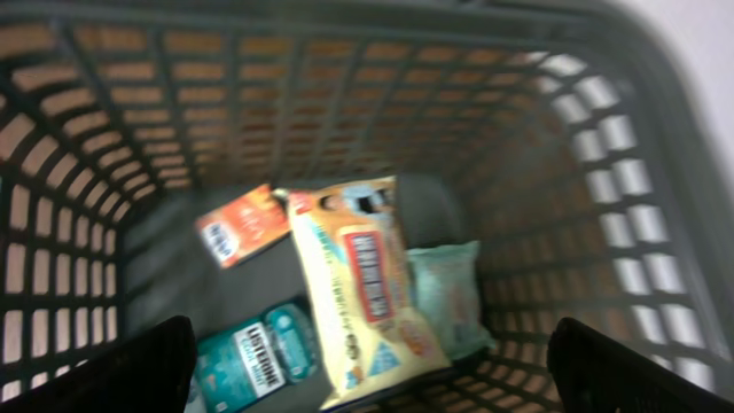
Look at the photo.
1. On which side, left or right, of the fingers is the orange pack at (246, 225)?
left
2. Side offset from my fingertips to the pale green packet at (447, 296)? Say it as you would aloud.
right three inches
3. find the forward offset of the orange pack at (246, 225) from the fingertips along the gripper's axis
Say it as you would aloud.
nine inches
